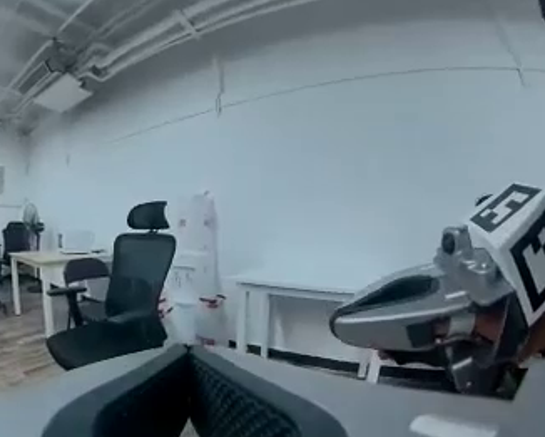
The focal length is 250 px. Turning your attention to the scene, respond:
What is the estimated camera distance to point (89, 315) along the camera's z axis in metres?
1.345

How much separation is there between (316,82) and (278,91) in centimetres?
31.5

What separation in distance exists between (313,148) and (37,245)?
4.058 metres

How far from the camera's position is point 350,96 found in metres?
1.899

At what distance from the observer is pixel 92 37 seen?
6.456ft

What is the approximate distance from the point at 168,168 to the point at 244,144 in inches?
31.98

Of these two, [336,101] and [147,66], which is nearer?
[336,101]

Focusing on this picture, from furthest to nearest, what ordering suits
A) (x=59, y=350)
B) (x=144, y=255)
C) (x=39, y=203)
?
(x=39, y=203) → (x=144, y=255) → (x=59, y=350)

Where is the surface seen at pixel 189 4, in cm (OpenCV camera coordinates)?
(-69.5, -230.9, 215.2)

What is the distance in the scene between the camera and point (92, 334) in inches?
40.09

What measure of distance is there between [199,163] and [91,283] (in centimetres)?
212.2

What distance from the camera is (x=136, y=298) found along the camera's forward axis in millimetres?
1212

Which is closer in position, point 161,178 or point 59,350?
point 59,350

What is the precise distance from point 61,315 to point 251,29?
364.7 cm

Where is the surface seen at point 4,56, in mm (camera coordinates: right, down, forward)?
(-3225, -2289, 1725)

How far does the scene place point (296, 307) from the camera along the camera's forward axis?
1914 millimetres

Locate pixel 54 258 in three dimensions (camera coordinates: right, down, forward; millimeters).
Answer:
(-1938, 365, 1688)

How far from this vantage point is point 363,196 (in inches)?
72.95

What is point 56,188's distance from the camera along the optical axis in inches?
113.11

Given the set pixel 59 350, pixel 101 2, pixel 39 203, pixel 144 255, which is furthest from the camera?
pixel 39 203

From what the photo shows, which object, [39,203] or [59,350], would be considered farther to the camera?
[39,203]

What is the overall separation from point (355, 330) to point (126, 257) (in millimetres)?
1491

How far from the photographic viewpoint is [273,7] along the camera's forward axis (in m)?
1.695
